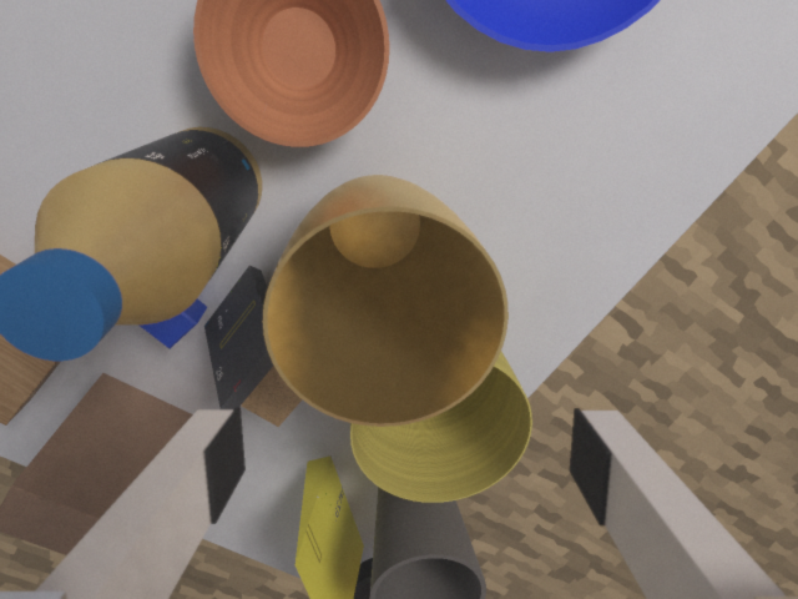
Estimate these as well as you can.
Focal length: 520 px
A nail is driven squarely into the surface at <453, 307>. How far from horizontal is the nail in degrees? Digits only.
6
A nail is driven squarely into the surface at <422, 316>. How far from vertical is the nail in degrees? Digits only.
82
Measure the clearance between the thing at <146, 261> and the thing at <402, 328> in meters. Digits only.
0.024
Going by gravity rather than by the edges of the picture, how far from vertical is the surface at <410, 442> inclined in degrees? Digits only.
3
